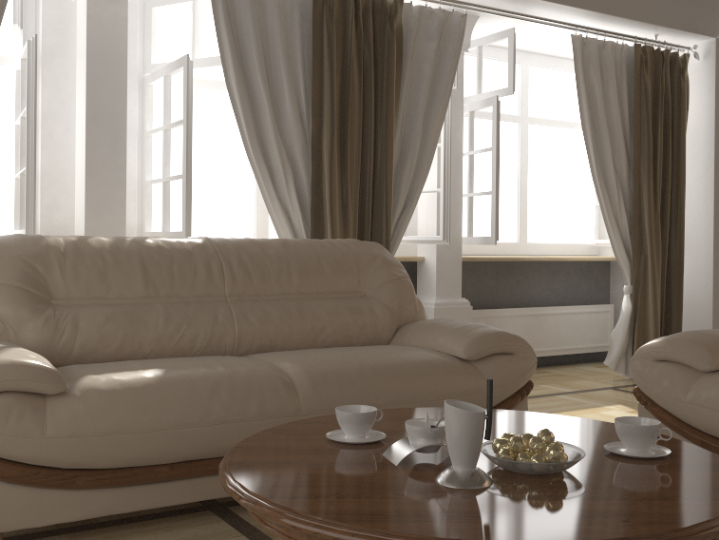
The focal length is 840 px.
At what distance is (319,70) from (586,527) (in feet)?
10.4

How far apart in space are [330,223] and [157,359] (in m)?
1.53

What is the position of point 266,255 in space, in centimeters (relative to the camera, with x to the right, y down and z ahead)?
(-38, -6, 341)

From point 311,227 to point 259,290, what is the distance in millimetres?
973

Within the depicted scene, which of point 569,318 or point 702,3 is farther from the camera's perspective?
point 569,318

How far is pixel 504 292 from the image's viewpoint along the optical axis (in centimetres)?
595

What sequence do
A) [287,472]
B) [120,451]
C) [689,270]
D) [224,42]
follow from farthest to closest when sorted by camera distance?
[689,270] → [224,42] → [120,451] → [287,472]

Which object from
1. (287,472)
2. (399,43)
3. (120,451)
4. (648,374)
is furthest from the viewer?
(399,43)

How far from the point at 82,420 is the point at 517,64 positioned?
4.64 m

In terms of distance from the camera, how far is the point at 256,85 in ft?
13.5

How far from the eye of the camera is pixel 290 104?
4198 millimetres

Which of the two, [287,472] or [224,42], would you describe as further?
[224,42]

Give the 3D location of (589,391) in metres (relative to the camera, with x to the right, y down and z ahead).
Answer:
(1.39, 0.73, 5.12)

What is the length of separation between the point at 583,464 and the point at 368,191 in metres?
2.70

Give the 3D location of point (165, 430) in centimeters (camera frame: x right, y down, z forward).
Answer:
(-57, 47, 248)

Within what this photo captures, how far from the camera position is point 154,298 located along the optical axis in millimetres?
3086

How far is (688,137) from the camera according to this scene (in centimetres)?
590

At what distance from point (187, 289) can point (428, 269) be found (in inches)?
92.2

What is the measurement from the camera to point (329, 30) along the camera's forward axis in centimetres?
421

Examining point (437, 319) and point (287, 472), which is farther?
point (437, 319)

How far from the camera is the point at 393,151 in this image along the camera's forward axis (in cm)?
443

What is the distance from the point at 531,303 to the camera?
6089 mm

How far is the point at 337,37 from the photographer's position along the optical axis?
4.28 m
